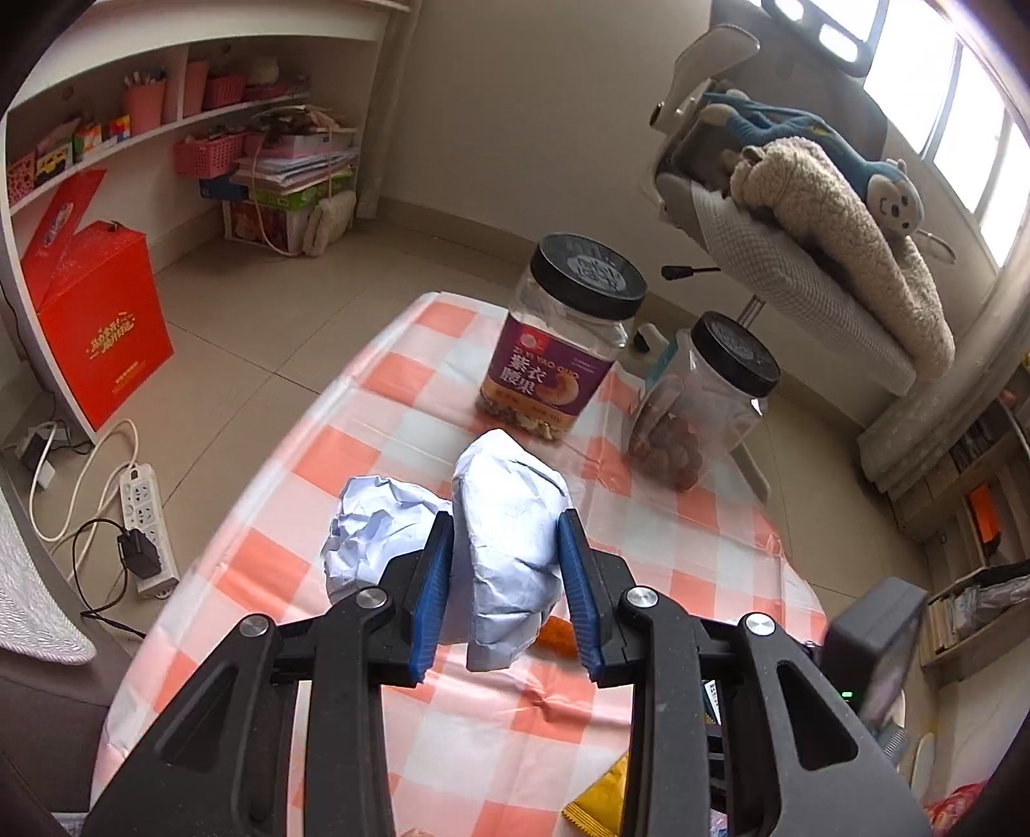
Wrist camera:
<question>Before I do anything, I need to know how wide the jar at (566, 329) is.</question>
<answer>About 8.9 cm</answer>
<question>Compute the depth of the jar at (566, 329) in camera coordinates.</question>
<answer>About 28.6 cm</answer>
